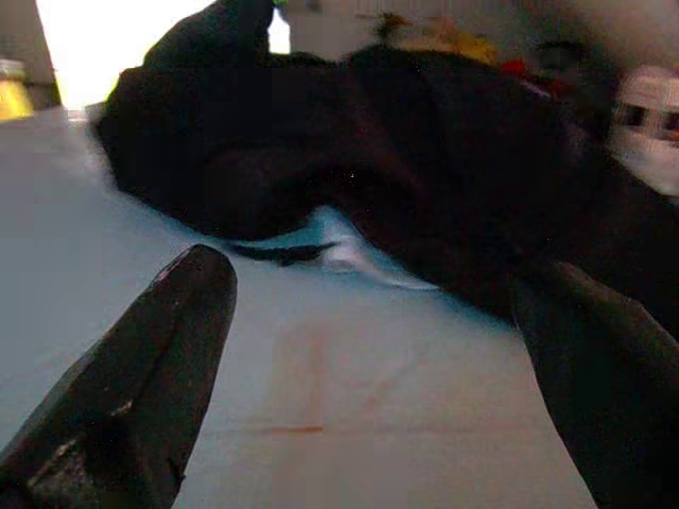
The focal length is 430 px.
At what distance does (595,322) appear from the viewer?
7.3 cm

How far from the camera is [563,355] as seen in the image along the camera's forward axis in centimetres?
8.0

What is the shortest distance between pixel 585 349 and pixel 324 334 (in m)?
0.116

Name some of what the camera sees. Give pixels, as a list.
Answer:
- black garment (424,171)

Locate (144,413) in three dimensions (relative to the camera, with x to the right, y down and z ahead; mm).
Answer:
(-27, 23, 59)

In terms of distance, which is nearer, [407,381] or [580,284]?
[580,284]

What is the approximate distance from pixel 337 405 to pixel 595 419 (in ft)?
0.298

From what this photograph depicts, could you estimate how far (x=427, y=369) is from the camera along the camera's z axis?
6.37 inches

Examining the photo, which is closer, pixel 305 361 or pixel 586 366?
pixel 586 366

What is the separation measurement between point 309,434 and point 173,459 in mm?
73

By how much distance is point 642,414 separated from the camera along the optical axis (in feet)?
0.207

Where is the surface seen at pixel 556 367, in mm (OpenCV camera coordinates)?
(42, 23, 83)

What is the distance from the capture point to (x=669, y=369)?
0.062 metres

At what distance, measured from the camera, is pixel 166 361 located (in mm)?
63

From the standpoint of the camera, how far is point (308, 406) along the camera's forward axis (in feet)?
0.479

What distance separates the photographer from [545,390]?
0.087 meters

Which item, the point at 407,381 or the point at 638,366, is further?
the point at 407,381

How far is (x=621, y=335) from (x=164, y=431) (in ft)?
0.241
